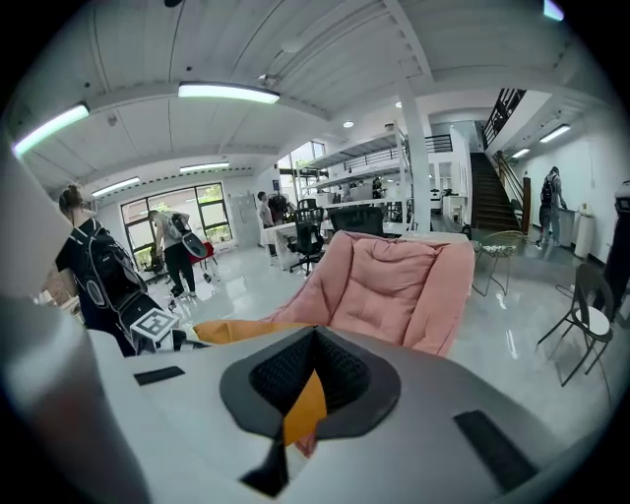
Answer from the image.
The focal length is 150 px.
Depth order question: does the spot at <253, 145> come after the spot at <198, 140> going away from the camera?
Yes.
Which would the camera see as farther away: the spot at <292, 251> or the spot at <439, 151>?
That's the spot at <439, 151>.
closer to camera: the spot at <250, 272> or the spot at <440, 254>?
The spot at <440, 254> is closer.
